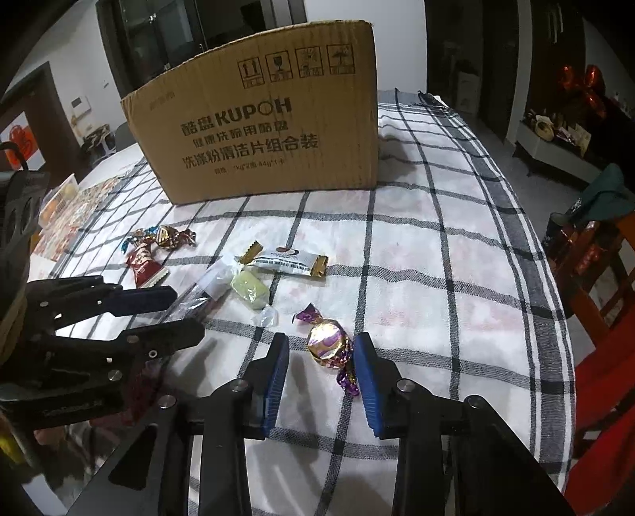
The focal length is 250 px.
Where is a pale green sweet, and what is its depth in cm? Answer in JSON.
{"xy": [254, 293], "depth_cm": 15.0}
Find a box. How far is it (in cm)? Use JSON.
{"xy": [276, 110], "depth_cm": 15.3}
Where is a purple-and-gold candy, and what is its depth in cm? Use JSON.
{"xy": [329, 344], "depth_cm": 11.9}
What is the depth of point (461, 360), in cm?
11.7
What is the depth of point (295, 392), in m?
0.12
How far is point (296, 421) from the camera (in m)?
0.11
